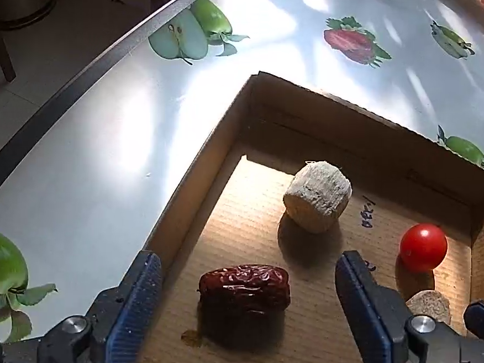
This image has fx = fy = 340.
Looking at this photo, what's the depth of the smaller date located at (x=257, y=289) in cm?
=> about 14.9 centimeters
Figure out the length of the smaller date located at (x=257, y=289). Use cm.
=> about 4.3 centimeters
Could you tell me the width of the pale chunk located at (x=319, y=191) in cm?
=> about 3.2 centimeters
